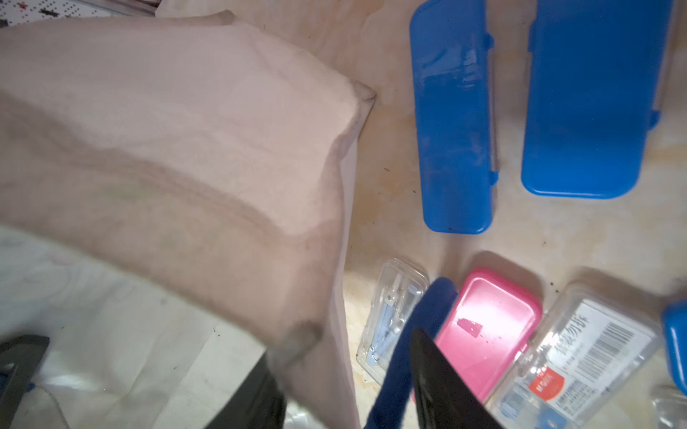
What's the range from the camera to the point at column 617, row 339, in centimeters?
It's 14.1 centimeters away.

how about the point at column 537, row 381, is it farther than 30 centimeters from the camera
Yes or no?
no

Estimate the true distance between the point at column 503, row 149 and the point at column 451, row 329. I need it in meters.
That's roughly 0.141 meters.

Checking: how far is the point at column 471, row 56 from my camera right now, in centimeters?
The camera is 15.8 centimeters from the point at column 471, row 56.

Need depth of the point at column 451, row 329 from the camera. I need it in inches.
The point at column 451, row 329 sits about 8.1 inches away.

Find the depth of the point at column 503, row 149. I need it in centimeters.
Estimated at 17.1 centimeters.

